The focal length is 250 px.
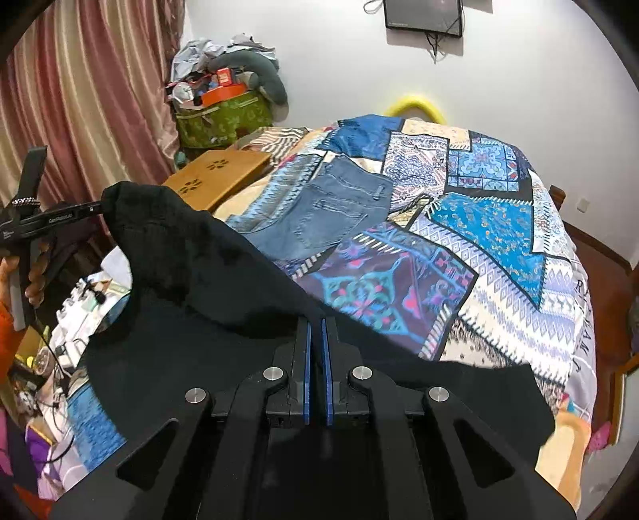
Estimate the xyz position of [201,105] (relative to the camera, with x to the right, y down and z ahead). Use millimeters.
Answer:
(-692, -993, 1185)

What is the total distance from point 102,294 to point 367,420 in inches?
22.87

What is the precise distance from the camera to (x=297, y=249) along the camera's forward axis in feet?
1.433

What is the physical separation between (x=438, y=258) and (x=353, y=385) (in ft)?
0.907

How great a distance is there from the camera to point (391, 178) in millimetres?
548

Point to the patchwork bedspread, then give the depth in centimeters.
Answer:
[499,224], 34.2 centimeters

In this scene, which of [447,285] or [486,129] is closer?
[447,285]

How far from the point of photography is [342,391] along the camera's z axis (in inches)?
2.84

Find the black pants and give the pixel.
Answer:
[191,272]

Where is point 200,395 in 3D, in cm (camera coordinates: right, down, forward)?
(-3.6, 4.2, 6.6)

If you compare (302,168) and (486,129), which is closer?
(302,168)

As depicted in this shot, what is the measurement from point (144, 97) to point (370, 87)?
149.6 cm

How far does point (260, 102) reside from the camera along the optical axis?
4.541 ft

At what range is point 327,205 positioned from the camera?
0.508 meters

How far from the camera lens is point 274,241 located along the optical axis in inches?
18.06

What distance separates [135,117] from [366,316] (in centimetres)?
177.6

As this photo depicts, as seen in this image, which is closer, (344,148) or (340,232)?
(340,232)

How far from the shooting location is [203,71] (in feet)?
3.987

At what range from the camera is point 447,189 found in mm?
516
